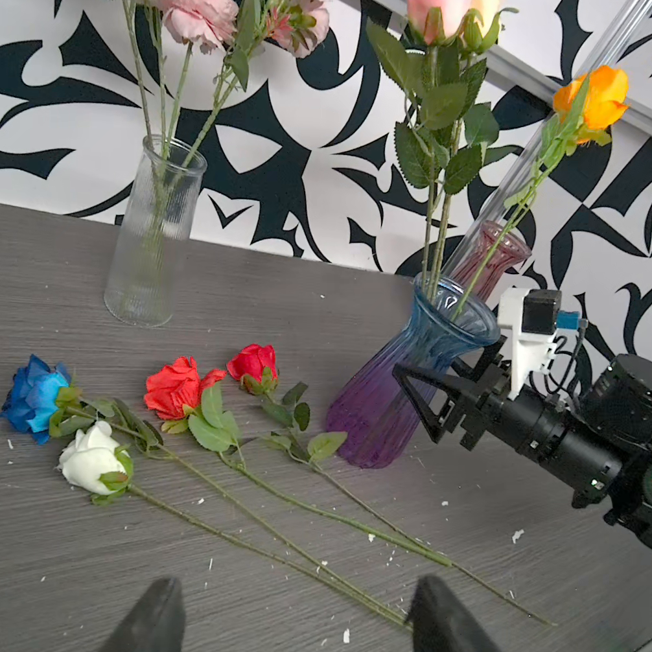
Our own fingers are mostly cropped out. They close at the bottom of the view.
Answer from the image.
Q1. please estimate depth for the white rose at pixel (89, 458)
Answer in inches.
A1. 14.6 inches.

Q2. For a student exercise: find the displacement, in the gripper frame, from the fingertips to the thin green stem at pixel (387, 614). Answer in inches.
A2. Right by 3.8 inches, down by 12.6 inches and forward by 8.5 inches.

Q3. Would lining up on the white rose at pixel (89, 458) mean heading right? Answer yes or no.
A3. No.

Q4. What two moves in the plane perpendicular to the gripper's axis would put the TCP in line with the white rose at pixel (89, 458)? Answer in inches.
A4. Left by 6.7 inches and down by 5.9 inches.

